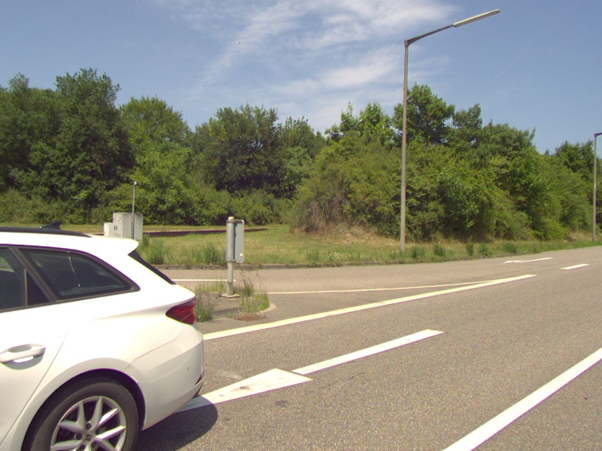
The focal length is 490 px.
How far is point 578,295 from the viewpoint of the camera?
1113 centimetres

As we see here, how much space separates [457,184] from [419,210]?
2529mm

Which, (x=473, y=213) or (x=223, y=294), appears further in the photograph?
(x=473, y=213)

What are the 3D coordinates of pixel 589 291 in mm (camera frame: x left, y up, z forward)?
(-6258, -1396, 11744)

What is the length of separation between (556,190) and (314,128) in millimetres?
33458

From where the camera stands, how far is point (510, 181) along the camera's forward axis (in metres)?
37.7

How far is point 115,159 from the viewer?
42853mm

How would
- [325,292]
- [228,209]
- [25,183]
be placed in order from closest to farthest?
[325,292] → [25,183] → [228,209]

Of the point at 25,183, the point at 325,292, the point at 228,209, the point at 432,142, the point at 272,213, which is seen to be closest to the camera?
the point at 325,292

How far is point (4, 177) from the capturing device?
3833cm

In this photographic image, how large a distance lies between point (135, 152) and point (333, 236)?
24270 mm

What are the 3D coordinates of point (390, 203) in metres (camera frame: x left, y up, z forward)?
(-4.64, 1.10, 26.80)

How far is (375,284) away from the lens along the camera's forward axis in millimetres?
12311

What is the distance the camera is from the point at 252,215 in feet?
159

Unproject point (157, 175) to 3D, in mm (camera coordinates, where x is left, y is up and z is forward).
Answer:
(12585, 4265, 41730)

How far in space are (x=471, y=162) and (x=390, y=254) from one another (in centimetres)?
1345

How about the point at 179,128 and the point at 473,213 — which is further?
the point at 179,128

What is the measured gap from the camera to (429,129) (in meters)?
37.3

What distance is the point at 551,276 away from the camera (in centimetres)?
1499

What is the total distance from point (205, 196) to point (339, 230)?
20904mm

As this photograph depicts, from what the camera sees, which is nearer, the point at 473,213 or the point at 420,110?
the point at 473,213

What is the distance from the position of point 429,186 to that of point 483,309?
1954cm

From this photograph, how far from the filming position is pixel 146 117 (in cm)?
5651
